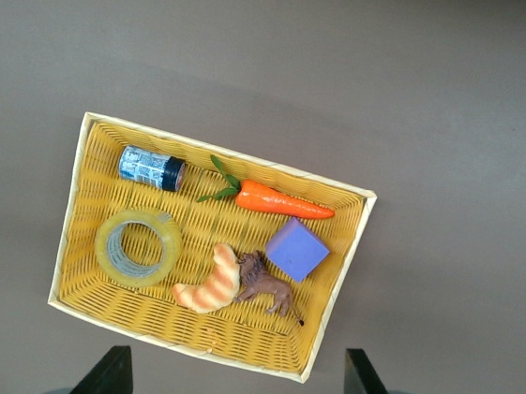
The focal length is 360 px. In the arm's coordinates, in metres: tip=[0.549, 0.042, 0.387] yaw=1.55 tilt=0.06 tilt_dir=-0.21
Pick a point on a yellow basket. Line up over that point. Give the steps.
Yellow basket: pixel (241, 336)
Spot straight below the gripper: (258, 219)
Error right in the image ≈ -0.030 m
Error up in the image ≈ -0.179 m
Image right, in the arm's axes = (cos(yaw), sin(yaw)) = (cos(1.55), sin(1.55)) = (0.021, 1.000)
Image up, in the arm's axes = (-sin(yaw), cos(yaw)) = (-1.000, 0.021)
Move = error right × image right + error up × image up = -0.030 × (0.021, 1.000) + (-0.179) × (-1.000, 0.021) = (0.178, -0.034) m
New position = tip + move = (0.549, 0.042) + (0.178, -0.034) = (0.727, 0.008) m
Length of the move = √(0.178² + (-0.034)²) = 0.181 m
Lined up already (within 0.02 m)? 0.181 ≥ 0.02, so no
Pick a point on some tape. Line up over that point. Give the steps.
Tape: pixel (130, 274)
Spot straight below the gripper: (258, 219)
Error right in the image ≈ -0.185 m
Error up in the image ≈ -0.071 m
Image right, in the arm's axes = (cos(yaw), sin(yaw)) = (cos(1.55), sin(1.55)) = (0.021, 1.000)
Image up, in the arm's axes = (-sin(yaw), cos(yaw)) = (-1.000, 0.021)
Move = error right × image right + error up × image up = -0.185 × (0.021, 1.000) + (-0.071) × (-1.000, 0.021) = (0.067, -0.186) m
New position = tip + move = (0.549, 0.042) + (0.067, -0.186) = (0.616, -0.144) m
Length of the move = √(0.067² + (-0.186)²) = 0.198 m
Lined up already (within 0.02 m)? 0.198 ≥ 0.02, so no
